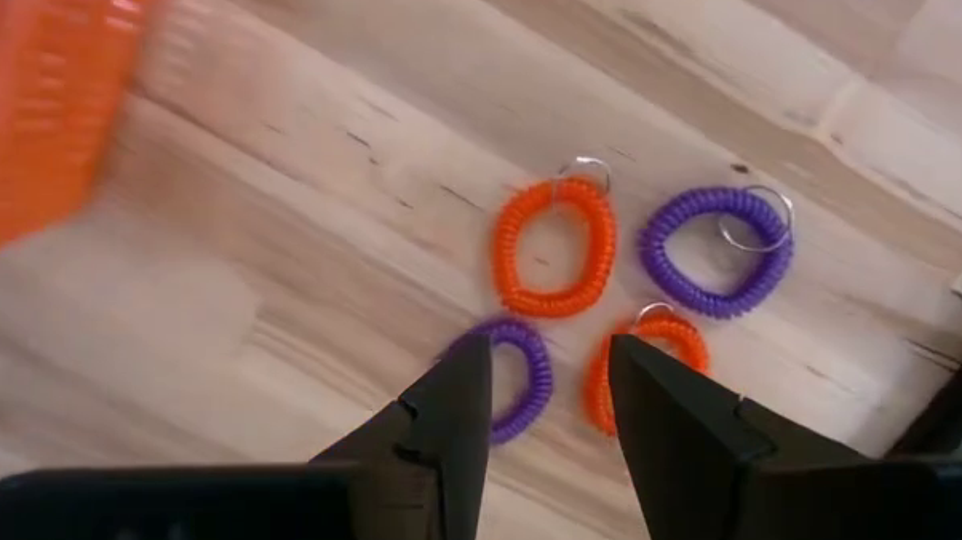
Viewed from the camera, which direction does the purple spring keychain at (735,202) move if it trades places with the orange-red spring keychain at (572,190): left or right?
1) left 2) right
1)

To make the orange-red spring keychain at (572,190) bump the purple spring keychain at (735,202) by a sideways shove, should the shove go leftward or rightward, as the camera sees it?
1) leftward 2) rightward
2)

